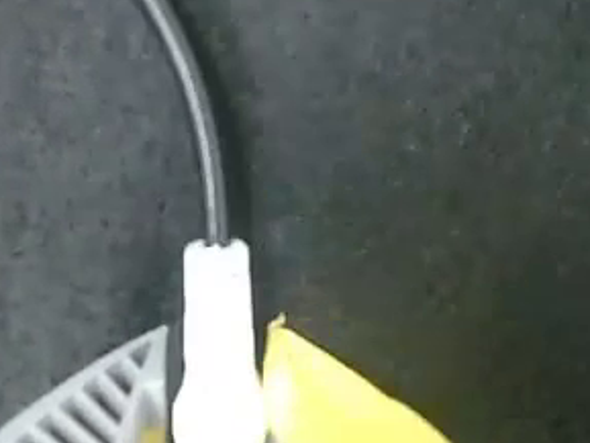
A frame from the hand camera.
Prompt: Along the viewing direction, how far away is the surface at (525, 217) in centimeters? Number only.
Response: 12.9

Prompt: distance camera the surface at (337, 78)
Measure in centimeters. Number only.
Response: 12.1

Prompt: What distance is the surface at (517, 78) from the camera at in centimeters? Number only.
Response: 12.3

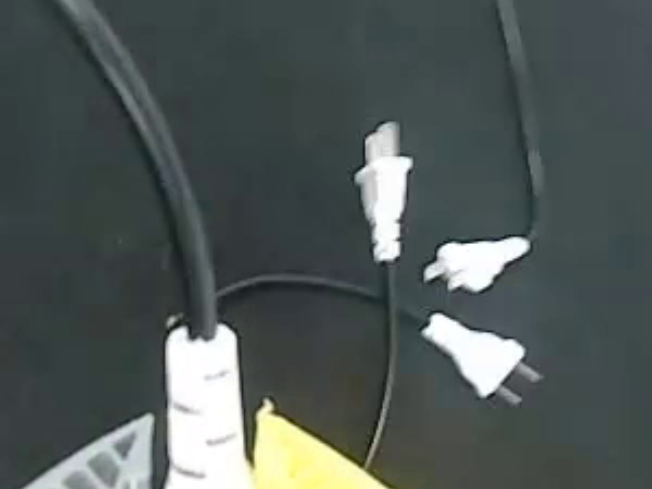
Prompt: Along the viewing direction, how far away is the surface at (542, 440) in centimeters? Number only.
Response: 44.1

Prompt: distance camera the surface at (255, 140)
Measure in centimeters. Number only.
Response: 39.2

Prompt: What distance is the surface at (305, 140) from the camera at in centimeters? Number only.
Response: 40.6

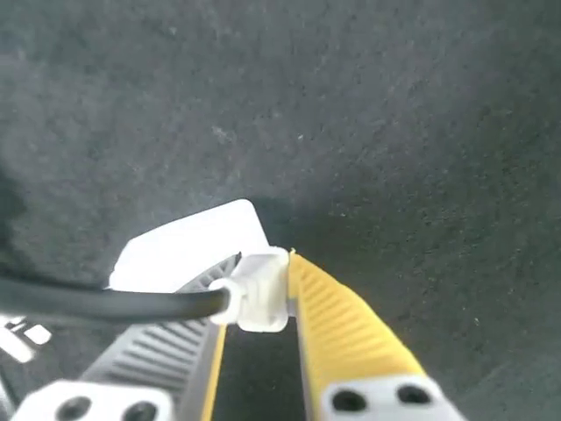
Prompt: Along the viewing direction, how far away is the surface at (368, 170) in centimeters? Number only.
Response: 13.1

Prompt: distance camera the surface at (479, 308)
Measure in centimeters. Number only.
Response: 15.5

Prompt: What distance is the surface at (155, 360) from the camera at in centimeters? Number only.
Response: 8.5

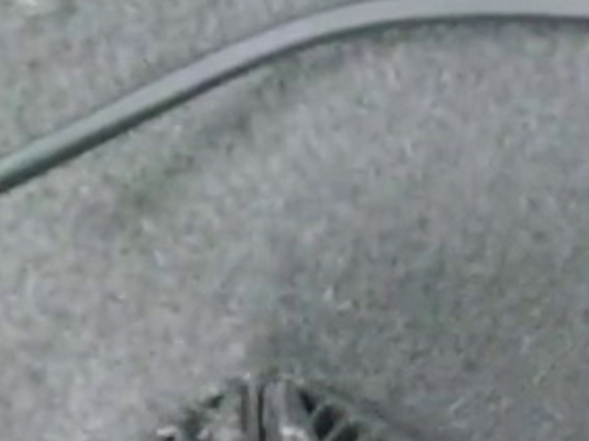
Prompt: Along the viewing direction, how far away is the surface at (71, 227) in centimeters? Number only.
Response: 12.6

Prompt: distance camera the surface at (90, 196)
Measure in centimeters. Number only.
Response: 12.5

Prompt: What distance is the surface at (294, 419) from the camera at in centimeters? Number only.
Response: 11.5

